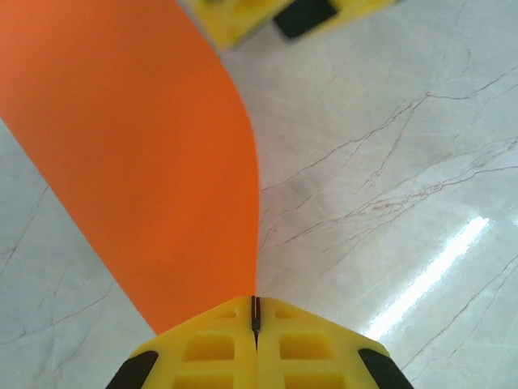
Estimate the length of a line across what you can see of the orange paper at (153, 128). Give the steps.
Physical size ≈ 9.2 cm
Edges: (58, 196), (228, 76)
Size in the image = √((228 − 58)² + (196 − 76)²) = 208 px
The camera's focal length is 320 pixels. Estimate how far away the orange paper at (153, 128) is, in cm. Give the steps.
Distance = focal length × physical size ÷ size in the image = 320 × 9.2 ÷ 208 = 14.2 cm
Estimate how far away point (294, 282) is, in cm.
13.4
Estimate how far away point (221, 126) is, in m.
0.13
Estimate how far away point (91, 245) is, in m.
0.14
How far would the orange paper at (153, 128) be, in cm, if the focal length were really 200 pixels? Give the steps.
Distance = focal length × physical size ÷ size in the image = 200 × 9.2 ÷ 208 = 8.8 cm
